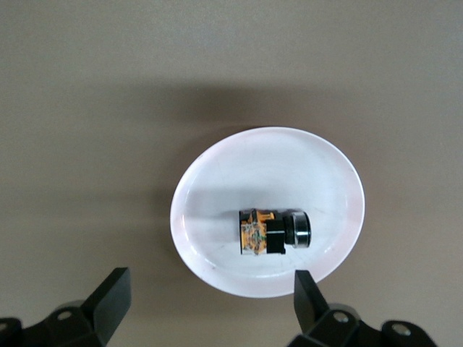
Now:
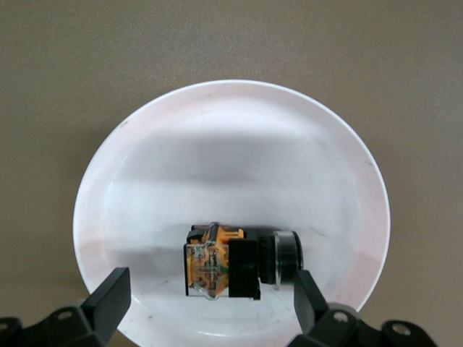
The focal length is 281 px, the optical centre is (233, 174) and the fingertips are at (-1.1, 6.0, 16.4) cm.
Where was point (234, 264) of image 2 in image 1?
[269, 235]
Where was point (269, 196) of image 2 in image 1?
[288, 190]
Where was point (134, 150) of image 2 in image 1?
[203, 168]
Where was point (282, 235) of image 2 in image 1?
[297, 214]
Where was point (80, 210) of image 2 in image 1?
[173, 208]
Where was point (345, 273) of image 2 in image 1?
[336, 235]
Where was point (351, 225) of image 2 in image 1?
[340, 205]
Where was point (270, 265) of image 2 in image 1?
[291, 234]
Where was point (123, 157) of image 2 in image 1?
[196, 174]
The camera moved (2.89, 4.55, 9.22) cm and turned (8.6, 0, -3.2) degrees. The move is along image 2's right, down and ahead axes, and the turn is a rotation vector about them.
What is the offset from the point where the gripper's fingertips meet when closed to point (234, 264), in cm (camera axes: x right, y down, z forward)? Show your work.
Same point in image 1: (269, 235)
Lens distortion: small
Corrected for the turn = (269, 235) rotated by (-8.6, 0, 3.2) degrees = (266, 283)
Parallax in x = 266 - 234 = 32 px
Pixels from centre = 266 - 233 = 33 px
Depth = (focal length × move right - pixels from centre × move ahead) / parallax = (281 × 2.89 - 33 × 9.22) / 32 = (812.09 - 304.26) / 32 = 507.83 / 32 = 15.9 cm
Right of the camera = (x - centre x) × depth / focal length = (234 - 233) × 15.9 / 281 = 0.1 cm
Down from the camera = (y - centre y) × depth / focal length = (264 - 174) × 15.9 / 281 = 5.1 cm
Offset = (right, down, depth) - fingertips = (0.1, 5.1, 15.9) - (-1.1, 6.0, 16.4) = (1.2, -0.9, -0.5) cm
Would closing now pinch that exact spot? yes
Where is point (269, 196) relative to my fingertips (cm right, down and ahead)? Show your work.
Same point in image 1: (288, 190)
Lens distortion: small
Corrected for the turn = (288, 190) rotated by (-8.6, 0, 3.2) degrees = (287, 236)
Parallax in y = 236 - 196 = 40 px
Pixels from centre = 236 - 174 = 62 px
Depth = (focal length × move down - pixels from centre × move ahead) / parallax = (281 × 4.55 - 62 × 9.22) / 40 = (1278.55 - 571.64) / 40 = 706.91 / 40 = 17.7 cm
Right of the camera = (x - centre x) × depth / focal length = (269 - 233) × 17.7 / 281 = 2.3 cm
Down from the camera = (y - centre y) × depth / focal length = (196 - 174) × 17.7 / 281 = 1.4 cm
Offset = (right, down, depth) - fingertips = (2.3, 1.4, 17.7) - (-1.1, 6.0, 16.4) = (3.4, -4.6, 1.3) cm
Would closing now pinch that exact spot? no
